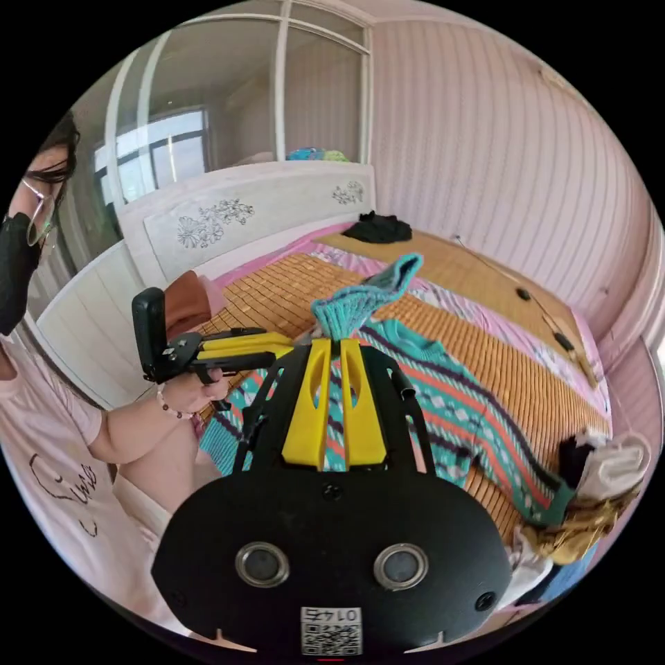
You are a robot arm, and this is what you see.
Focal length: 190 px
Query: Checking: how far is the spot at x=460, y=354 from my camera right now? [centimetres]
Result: 55.9
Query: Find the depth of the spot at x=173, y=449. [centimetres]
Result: 33.8
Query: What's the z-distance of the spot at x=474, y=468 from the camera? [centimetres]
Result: 32.4
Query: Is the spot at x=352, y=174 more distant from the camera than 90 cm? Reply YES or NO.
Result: YES
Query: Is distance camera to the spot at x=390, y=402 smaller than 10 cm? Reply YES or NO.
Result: YES
